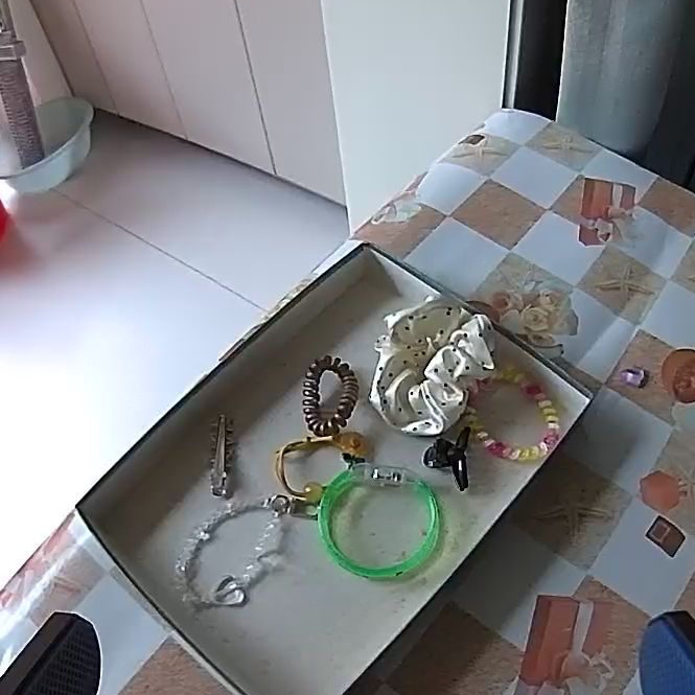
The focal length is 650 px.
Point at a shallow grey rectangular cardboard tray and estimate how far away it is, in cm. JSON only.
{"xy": [311, 626], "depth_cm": 39.1}
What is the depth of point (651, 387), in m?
0.46
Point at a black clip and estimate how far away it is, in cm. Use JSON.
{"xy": [445, 452], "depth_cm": 42.0}
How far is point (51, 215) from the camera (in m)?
1.42
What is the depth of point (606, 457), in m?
0.43
